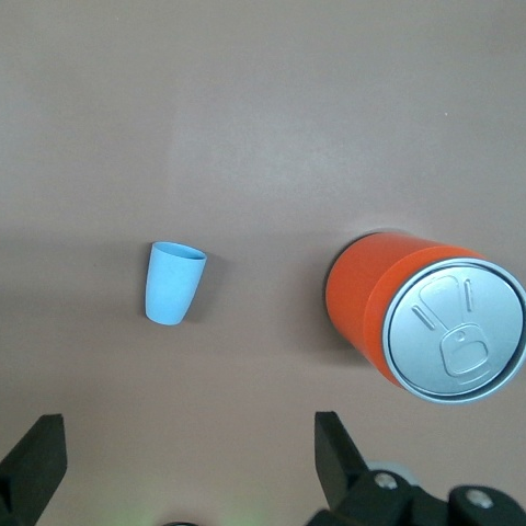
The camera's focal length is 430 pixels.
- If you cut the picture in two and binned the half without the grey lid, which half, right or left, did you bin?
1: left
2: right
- 1
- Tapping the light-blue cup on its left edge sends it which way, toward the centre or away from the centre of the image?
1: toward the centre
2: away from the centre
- 1
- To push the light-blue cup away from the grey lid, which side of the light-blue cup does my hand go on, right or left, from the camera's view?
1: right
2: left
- 1
